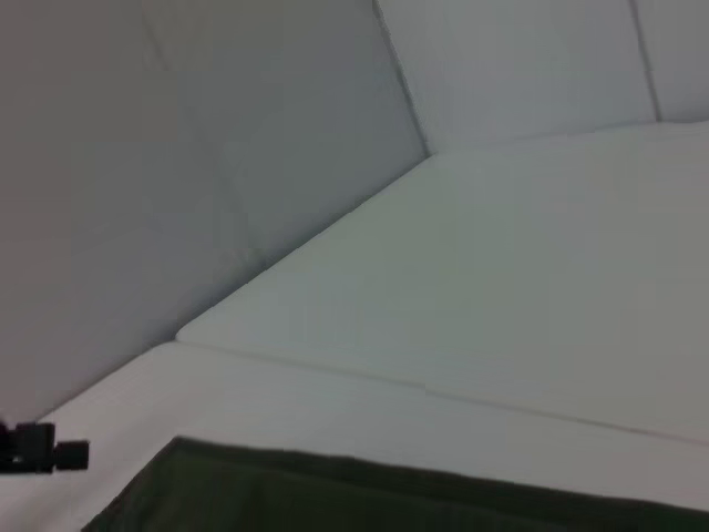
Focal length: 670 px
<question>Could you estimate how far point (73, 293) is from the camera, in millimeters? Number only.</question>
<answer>796</answer>
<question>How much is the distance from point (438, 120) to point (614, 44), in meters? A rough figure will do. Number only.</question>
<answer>0.33</answer>
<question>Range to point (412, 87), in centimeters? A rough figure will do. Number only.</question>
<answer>115</answer>
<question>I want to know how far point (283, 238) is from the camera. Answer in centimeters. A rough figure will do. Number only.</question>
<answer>101</answer>
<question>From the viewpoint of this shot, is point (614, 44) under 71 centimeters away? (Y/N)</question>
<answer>N</answer>
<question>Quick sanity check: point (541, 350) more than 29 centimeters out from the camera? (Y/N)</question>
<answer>Y</answer>
